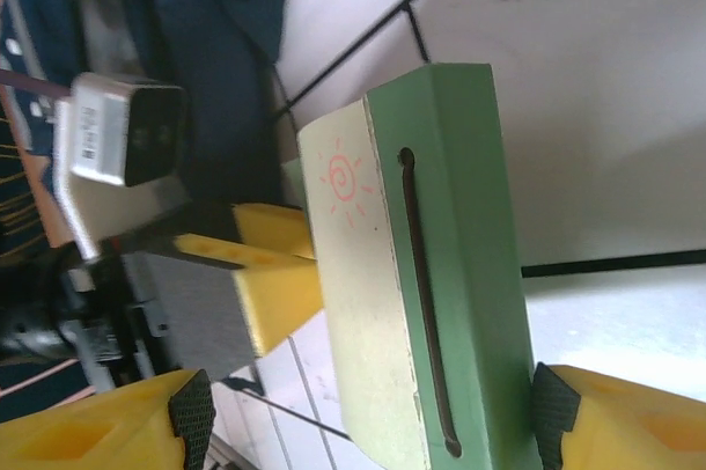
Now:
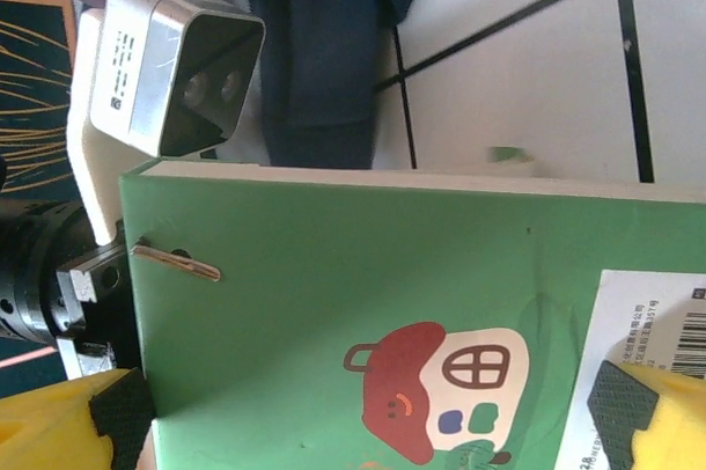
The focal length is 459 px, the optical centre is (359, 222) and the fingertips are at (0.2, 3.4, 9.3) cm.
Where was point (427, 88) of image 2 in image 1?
[309, 111]
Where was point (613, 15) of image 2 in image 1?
[413, 38]
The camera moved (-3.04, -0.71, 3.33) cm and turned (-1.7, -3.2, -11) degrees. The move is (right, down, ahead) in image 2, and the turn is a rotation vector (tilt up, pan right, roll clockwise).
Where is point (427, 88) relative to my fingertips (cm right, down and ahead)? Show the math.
In image 1: (309, 111)
Lens distortion: small
With the camera's turn undone = (309, 111) rotated by (1.7, 3.2, 11) degrees = (358, 92)
Shift in x = 358 - 427 = -69 px
Pixels from centre = 358 - 359 = -1 px
Depth = (focal length · move right - pixels from centre · move ahead) / shift = (459 · (-3.04) - (-1) · 3.33) / (-69) = (-1395.36 - (-3.33)) / (-69) = -1392.03 / (-69) = 20.2 cm
Right of the camera = (x - centre x) · depth / focal length = (427 - 359) · 20.2 / 459 = 3.0 cm
Down from the camera = (y - centre y) · depth / focal length = (88 - 222) · 20.2 / 459 = -5.9 cm
Offset = (right, down, depth) - fingertips = (3.0, -5.9, 20.2) - (0.2, 3.4, 9.3) = (2.8, -9.3, 10.9) cm
Would closing now pinch that exact spot? no
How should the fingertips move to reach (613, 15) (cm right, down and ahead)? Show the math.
In image 1: (413, 38)
Lens distortion: small
With the camera's turn undone = (413, 38) rotated by (1.7, 3.2, 11) degrees = (476, 37)
Shift in x = 476 - 613 = -137 px
Pixels from centre = 476 - 359 = 117 px
Depth = (focal length · move right - pixels from centre · move ahead) / shift = (459 · (-3.04) - 117 · 3.33) / (-137) = (-1395.36 - 389.61) / (-137) = -1784.97 / (-137) = 13.0 cm
Right of the camera ≈ 7.3 cm
Down from the camera ≈ -6.0 cm
Offset = (right, down, depth) - fingertips = (7.3, -6.0, 13.0) - (0.2, 3.4, 9.3) = (7.1, -9.4, 3.7) cm
Would closing now pinch that exact spot? no
